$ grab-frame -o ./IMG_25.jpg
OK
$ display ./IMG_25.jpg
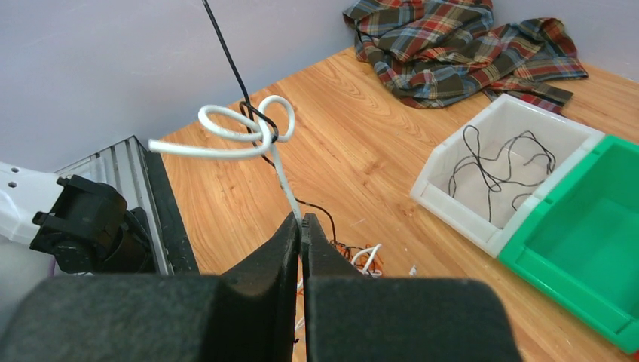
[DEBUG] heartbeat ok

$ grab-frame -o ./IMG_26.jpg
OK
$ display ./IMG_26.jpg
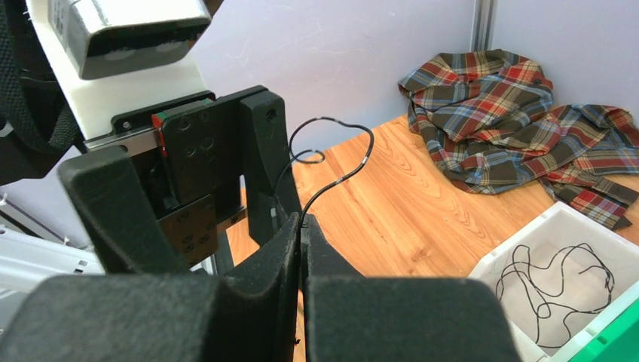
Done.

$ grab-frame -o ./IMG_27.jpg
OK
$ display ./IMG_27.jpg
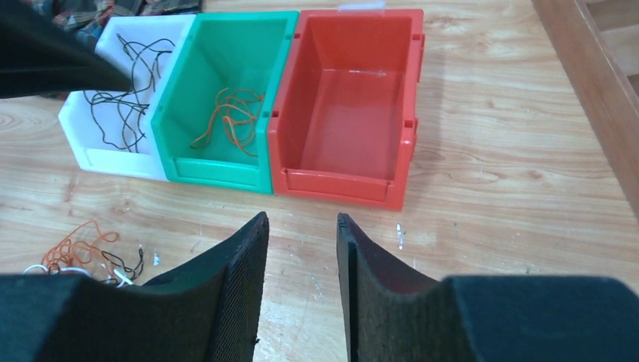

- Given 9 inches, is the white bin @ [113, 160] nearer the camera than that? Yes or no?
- no
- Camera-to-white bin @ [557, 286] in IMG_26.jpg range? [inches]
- I'd say 17 inches.
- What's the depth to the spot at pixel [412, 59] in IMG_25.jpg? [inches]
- 24 inches, roughly.
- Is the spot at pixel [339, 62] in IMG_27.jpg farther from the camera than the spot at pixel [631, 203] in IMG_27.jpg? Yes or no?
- yes
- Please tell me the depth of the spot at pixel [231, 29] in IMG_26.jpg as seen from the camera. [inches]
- The camera is 22 inches from the spot at pixel [231, 29] in IMG_26.jpg.
